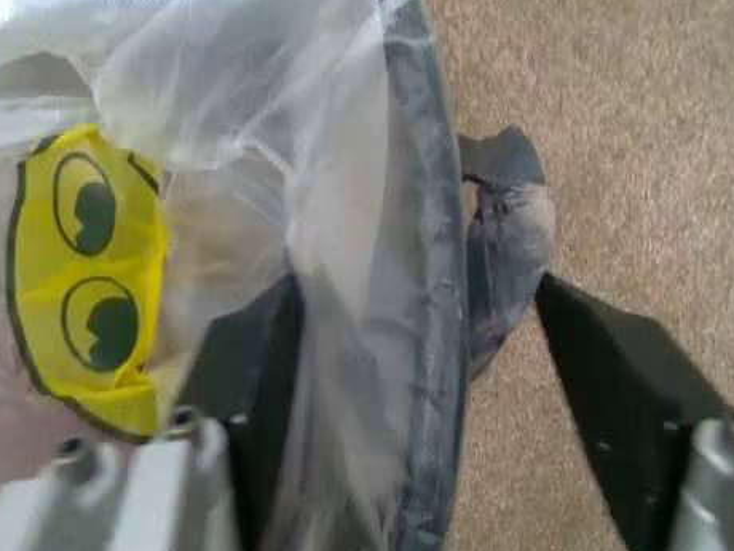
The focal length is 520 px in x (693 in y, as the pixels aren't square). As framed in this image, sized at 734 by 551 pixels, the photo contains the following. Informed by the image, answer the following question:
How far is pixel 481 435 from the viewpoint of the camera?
0.322 meters

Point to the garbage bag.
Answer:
[181, 158]

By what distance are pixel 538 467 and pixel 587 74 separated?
19.6 centimetres

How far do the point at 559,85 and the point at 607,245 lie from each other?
0.088m

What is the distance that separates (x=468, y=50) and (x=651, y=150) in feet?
0.429

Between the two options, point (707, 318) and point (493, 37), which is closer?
point (707, 318)

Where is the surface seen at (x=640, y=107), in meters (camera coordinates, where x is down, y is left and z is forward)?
(-0.081, -0.178, 0.339)

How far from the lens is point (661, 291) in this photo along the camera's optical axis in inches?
12.43

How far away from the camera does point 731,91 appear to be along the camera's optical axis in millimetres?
328

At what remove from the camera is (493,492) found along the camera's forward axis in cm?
31.6

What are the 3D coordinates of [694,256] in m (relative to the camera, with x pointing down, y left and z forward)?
(-0.009, -0.201, 0.315)

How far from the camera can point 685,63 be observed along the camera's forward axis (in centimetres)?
33.7

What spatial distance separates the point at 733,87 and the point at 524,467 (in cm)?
22.3

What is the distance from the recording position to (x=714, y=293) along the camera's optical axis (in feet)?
1.016

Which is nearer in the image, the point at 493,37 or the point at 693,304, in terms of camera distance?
the point at 693,304

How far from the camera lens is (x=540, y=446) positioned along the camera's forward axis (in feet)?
1.031

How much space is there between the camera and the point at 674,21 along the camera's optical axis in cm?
34.3
